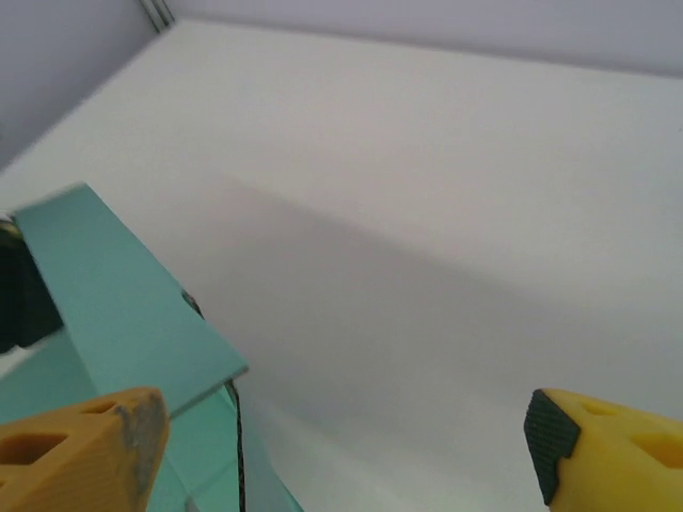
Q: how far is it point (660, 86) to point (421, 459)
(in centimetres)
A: 40.4 centimetres
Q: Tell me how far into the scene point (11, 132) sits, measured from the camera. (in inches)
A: 24.0 inches
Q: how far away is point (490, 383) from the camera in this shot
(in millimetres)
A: 282 millimetres
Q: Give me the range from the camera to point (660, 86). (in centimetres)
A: 39.2 centimetres
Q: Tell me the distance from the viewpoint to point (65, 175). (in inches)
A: 20.5 inches
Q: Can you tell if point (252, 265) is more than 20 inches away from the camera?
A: No
